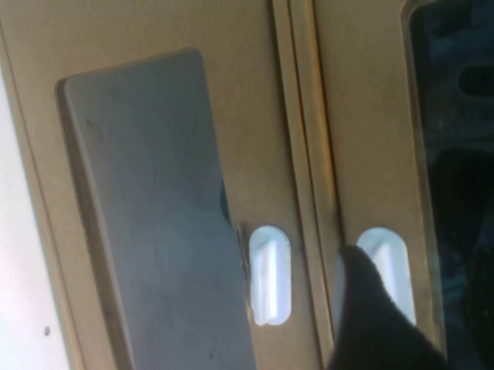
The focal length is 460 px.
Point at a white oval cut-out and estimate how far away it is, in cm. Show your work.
Position in the image: (270, 258)
Opposite edges: (270, 226), (270, 324)
Span in pixels = 324 - 226 = 98 px
True span ~ 3.7 cm
Depth = focal length * true span / span in pixels = 460 * 3.7 / 98 = 17.4 cm
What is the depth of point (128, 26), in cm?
17.9
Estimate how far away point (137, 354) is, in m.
0.222
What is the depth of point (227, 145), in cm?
17.3
